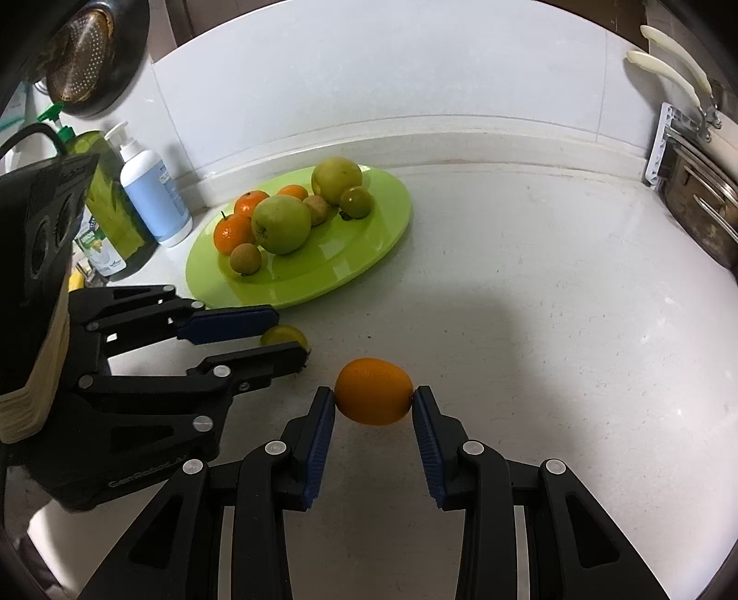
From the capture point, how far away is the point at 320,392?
0.381 feet

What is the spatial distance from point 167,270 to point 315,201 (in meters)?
0.203

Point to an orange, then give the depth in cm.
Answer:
[373,397], 11.5 cm

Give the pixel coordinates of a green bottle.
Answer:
(110, 208)

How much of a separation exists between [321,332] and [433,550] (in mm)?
148

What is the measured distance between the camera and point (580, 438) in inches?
4.63

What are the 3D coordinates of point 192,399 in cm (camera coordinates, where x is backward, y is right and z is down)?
(-8.8, -6.7, 3.0)

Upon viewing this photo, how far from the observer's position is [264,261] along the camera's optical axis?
234mm

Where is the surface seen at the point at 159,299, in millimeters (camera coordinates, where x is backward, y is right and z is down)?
(-129, -121, -10)

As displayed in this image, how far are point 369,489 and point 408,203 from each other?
0.213m

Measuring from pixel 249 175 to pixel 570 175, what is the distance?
43.4 centimetres

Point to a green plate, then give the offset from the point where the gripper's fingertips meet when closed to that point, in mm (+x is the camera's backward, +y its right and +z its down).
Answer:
(369, 240), offset (-84, -4, -95)

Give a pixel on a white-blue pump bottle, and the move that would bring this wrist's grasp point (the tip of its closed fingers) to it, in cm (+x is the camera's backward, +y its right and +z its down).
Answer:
(151, 194), offset (-10.9, -26.3, -18.2)

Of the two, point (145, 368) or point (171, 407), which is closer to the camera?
point (171, 407)

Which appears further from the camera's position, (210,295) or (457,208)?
(457,208)

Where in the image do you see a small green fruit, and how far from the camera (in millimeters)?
[284,334], 155 millimeters

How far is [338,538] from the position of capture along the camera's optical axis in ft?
0.359

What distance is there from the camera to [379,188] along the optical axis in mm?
256

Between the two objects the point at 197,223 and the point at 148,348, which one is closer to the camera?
the point at 148,348

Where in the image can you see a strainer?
(87, 56)

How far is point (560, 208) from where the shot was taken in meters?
0.240

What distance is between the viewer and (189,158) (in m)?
0.291

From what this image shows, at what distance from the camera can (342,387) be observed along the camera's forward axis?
120 mm
